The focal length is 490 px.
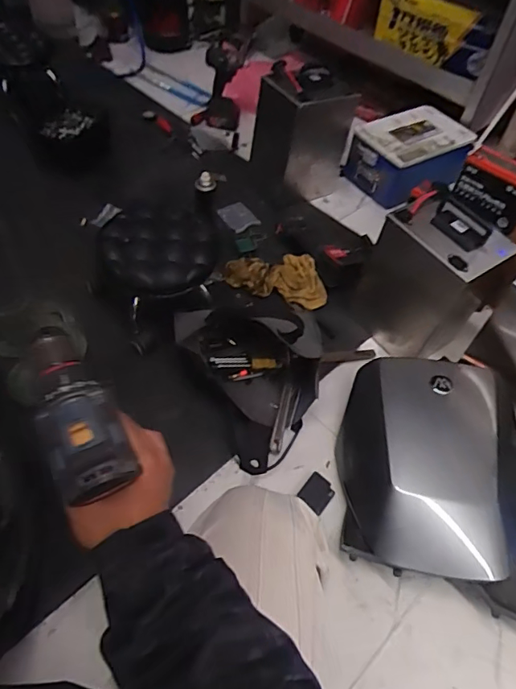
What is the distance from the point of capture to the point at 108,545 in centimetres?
38.9

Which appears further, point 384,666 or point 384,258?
point 384,258

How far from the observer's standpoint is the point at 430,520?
2.854 ft

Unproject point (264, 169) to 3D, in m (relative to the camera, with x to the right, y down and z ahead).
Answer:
(0.019, -0.564, 1.589)

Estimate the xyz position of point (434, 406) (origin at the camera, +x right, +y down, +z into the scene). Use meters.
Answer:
(0.365, 0.129, 1.018)

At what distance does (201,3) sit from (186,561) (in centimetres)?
210.2

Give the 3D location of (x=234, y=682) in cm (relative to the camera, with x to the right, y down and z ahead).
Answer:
(-1.7, 24.0, 35.1)

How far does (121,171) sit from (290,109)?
0.545 m

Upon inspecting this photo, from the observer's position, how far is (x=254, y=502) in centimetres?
55.2

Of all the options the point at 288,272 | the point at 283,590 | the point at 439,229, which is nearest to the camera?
the point at 283,590

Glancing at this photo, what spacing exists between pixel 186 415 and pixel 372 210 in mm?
903

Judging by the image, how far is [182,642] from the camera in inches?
14.13

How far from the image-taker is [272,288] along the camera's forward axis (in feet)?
4.213

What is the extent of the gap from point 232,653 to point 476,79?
1.732 m

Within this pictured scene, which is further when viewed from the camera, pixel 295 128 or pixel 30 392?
pixel 295 128

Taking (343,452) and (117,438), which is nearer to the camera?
(117,438)

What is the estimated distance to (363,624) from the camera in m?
0.869

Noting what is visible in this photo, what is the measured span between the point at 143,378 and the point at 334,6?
4.788ft

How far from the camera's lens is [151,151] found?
160.2cm

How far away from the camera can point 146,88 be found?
69.24 inches

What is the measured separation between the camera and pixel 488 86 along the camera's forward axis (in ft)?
5.105

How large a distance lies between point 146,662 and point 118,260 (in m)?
0.836

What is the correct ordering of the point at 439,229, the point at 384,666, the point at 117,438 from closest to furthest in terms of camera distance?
the point at 117,438
the point at 384,666
the point at 439,229
